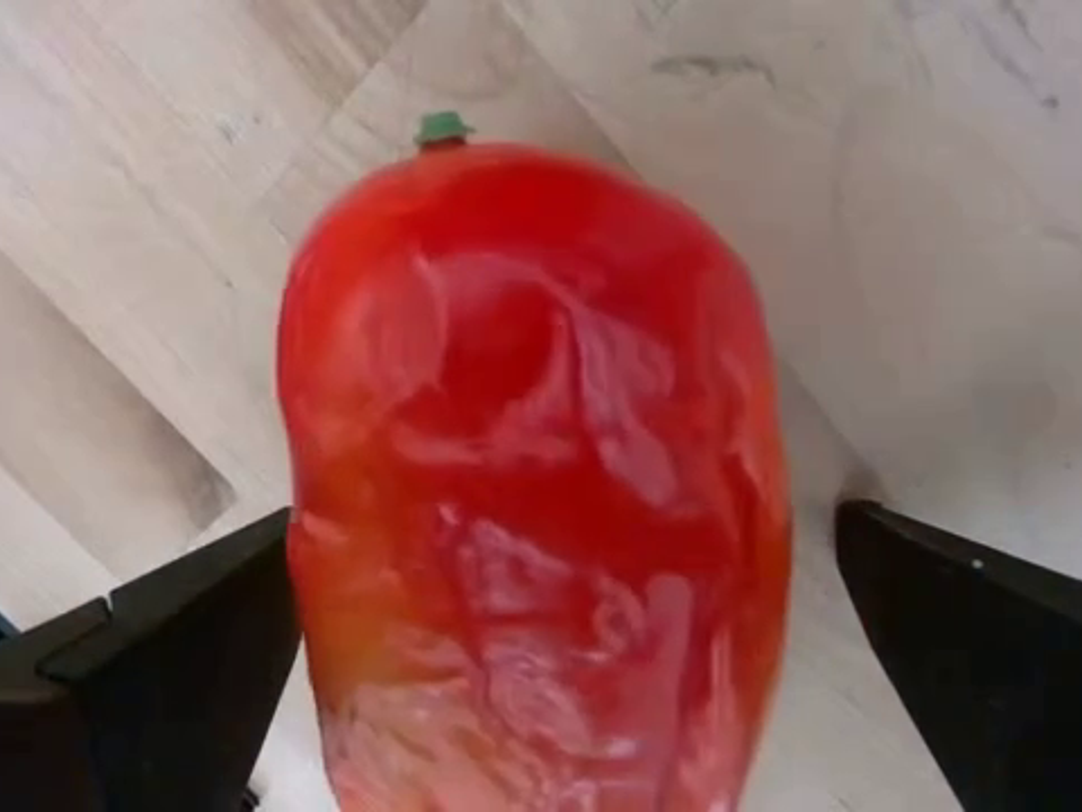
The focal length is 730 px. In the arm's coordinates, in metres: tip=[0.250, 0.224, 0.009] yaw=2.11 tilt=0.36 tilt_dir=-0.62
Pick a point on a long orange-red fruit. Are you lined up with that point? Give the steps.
Long orange-red fruit: at (537, 472)
Spot straight below the gripper: (575, 534)
Error right in the image ≈ 0.002 m
Error up in the image ≈ 0.029 m
Image right, in the arm's axes = (cos(yaw), sin(yaw)) = (cos(2.11), sin(2.11)) = (-0.513, 0.858)
Image up, in the arm's axes = (-sin(yaw), cos(yaw)) = (-0.858, -0.513)
Move = error right × image right + error up × image up = 0.002 × (-0.513, 0.858) + 0.029 × (-0.858, -0.513) = (-0.026, -0.013) m
New position = tip + move = (0.250, 0.224) + (-0.026, -0.013) = (0.224, 0.211) m
Length of the move = √((-0.026)² + (-0.013)²) = 0.029 m
Lined up (within 0.02 m)? 0.029 ≥ 0.02, so no
